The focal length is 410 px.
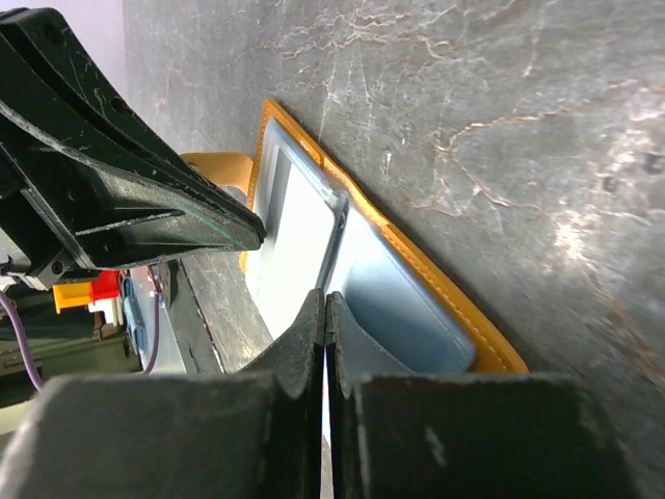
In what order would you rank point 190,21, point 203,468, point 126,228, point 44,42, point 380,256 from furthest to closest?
point 190,21
point 126,228
point 44,42
point 380,256
point 203,468

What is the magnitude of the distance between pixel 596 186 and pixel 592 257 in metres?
0.01

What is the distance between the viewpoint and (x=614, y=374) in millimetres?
79

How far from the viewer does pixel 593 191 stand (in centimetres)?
7.8

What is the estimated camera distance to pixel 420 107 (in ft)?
0.37

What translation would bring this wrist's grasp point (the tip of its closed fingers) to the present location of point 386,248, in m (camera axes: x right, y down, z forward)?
(0.019, -0.018, -0.022)

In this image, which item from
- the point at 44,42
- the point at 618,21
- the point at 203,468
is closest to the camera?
the point at 203,468

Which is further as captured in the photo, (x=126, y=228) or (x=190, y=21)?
(x=190, y=21)

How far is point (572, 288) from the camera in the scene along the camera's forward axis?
0.08 metres

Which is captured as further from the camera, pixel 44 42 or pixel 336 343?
pixel 44 42

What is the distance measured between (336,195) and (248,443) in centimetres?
11.8

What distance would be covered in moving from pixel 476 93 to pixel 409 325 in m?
0.07

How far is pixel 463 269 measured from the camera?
0.11m

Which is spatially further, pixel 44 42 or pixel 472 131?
pixel 44 42

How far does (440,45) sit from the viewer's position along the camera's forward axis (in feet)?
0.34

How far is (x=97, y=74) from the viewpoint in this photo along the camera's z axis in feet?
0.55

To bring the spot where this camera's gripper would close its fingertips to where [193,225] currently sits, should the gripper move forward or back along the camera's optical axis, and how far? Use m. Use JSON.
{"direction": "forward", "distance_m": 0.032}

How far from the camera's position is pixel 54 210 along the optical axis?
0.17 metres

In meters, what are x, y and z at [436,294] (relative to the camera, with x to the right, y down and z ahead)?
(0.029, 0.012, 0.113)

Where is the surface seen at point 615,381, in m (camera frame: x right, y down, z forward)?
(0.056, 0.026, 0.079)

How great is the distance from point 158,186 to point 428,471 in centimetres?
16.2

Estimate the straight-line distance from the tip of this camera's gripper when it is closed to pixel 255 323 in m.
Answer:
0.12

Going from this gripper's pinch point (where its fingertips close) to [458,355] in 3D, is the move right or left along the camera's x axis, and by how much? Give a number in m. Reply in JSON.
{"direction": "right", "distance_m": 0.036}

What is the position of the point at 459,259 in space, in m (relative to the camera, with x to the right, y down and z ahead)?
(0.034, 0.002, 0.108)

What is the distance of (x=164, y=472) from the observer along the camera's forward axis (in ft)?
0.10

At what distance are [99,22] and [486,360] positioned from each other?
2.330ft

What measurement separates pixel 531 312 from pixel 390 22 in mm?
90
